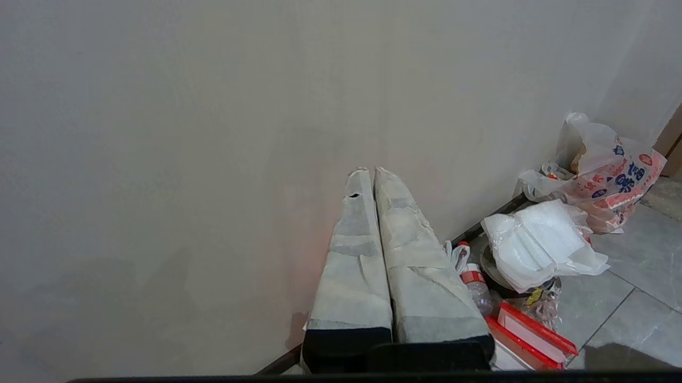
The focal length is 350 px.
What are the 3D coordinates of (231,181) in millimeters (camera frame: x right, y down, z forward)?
(-140, -18, 439)

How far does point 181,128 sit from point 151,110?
3.4 centimetres

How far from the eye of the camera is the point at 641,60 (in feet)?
3.233

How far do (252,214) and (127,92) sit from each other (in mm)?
220

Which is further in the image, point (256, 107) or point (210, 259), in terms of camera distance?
point (210, 259)

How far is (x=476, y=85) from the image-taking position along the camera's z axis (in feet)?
2.120

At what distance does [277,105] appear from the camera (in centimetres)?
42.3

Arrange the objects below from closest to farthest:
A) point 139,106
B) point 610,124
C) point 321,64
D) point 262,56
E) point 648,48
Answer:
point 139,106 → point 262,56 → point 321,64 → point 648,48 → point 610,124

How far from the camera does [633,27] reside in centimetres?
93.9

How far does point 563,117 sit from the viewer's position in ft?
3.218

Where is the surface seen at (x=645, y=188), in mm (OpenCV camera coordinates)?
(855, -19, 970)

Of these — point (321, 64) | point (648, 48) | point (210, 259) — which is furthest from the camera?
point (648, 48)

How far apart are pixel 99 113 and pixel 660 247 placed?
1341 millimetres

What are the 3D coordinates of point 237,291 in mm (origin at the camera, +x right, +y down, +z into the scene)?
(-167, 155, 552)

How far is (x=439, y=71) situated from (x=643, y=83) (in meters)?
0.851

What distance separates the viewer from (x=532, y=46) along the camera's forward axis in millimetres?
691

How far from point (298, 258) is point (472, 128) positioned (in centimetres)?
44.4

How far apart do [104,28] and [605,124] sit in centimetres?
134.7

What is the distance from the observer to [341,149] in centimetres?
52.6

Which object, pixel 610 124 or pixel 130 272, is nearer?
pixel 130 272

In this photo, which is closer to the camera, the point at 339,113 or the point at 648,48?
the point at 339,113

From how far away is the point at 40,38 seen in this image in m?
0.269

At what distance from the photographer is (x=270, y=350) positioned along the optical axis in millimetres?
706
